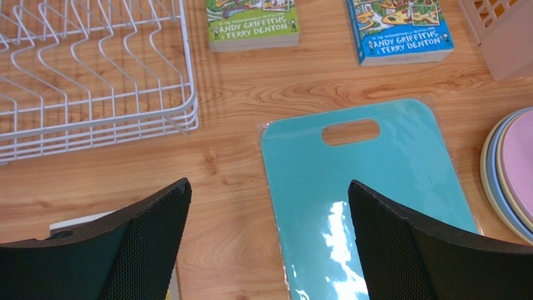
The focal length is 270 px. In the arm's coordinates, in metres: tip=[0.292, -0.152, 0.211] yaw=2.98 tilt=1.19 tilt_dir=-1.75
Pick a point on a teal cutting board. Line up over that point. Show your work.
Teal cutting board: at (398, 163)
Where the gripper would land: (264, 217)
Offset right in the image ≈ 0.182 m
Offset up in the image ≈ 0.072 m
Image right, in the arm's axes = (cos(yaw), sin(yaw)) = (cos(2.98), sin(2.98)) = (-0.987, 0.161)
Image up, in the arm's axes = (-sin(yaw), cos(yaw)) = (-0.161, -0.987)
Move = offset right × image right + offset up × image up = 0.182 × (-0.987, 0.161) + 0.072 × (-0.161, -0.987) = (-0.191, -0.042) m
Target = tip + move = (0.292, -0.152) + (-0.191, -0.042) = (0.101, -0.194) m
Distance to move = √((-0.191)² + (-0.042)²) = 0.196 m
Lined up before the move (within 0.02 m)? 0.196 ≥ 0.02, so no
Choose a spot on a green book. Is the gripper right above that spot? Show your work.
Green book: at (250, 24)
Where the gripper would land: (264, 217)
Offset right in the image ≈ -0.023 m
Offset up in the image ≈ 0.266 m
Image right, in the arm's axes = (cos(yaw), sin(yaw)) = (cos(2.98), sin(2.98)) = (-0.987, 0.161)
Image up, in the arm's axes = (-sin(yaw), cos(yaw)) = (-0.161, -0.987)
Move = offset right × image right + offset up × image up = -0.023 × (-0.987, 0.161) + 0.266 × (-0.161, -0.987) = (-0.020, -0.266) m
Target = tip + move = (0.292, -0.152) + (-0.020, -0.266) = (0.272, -0.418) m
Distance to move = √((-0.020)² + (-0.266)²) = 0.267 m
Lined up (within 0.02 m)? 0.267 ≥ 0.02, so no
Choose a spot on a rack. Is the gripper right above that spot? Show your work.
Rack: at (97, 83)
Where the gripper would land: (264, 217)
Offset right in the image ≈ -0.238 m
Offset up in the image ≈ 0.179 m
Image right, in the arm's axes = (cos(yaw), sin(yaw)) = (cos(2.98), sin(2.98)) = (-0.987, 0.161)
Image up, in the arm's axes = (-sin(yaw), cos(yaw)) = (-0.161, -0.987)
Move = offset right × image right + offset up × image up = -0.238 × (-0.987, 0.161) + 0.179 × (-0.161, -0.987) = (0.206, -0.215) m
Target = tip + move = (0.292, -0.152) + (0.206, -0.215) = (0.498, -0.367) m
Distance to move = √(0.206² + (-0.215)²) = 0.298 m
Lined up (within 0.02 m)? 0.298 ≥ 0.02, so no
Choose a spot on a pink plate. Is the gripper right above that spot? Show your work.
Pink plate: at (517, 147)
Where the gripper would land: (264, 217)
Offset right in the image ≈ 0.307 m
Offset up in the image ≈ 0.080 m
Image right, in the arm's axes = (cos(yaw), sin(yaw)) = (cos(2.98), sin(2.98)) = (-0.987, 0.161)
Image up, in the arm's axes = (-sin(yaw), cos(yaw)) = (-0.161, -0.987)
Move = offset right × image right + offset up × image up = 0.307 × (-0.987, 0.161) + 0.080 × (-0.161, -0.987) = (-0.316, -0.030) m
Target = tip + move = (0.292, -0.152) + (-0.316, -0.030) = (-0.024, -0.182) m
Distance to move = √((-0.316)² + (-0.030)²) = 0.317 m
Lined up (within 0.02 m)? 0.317 ≥ 0.02, so no
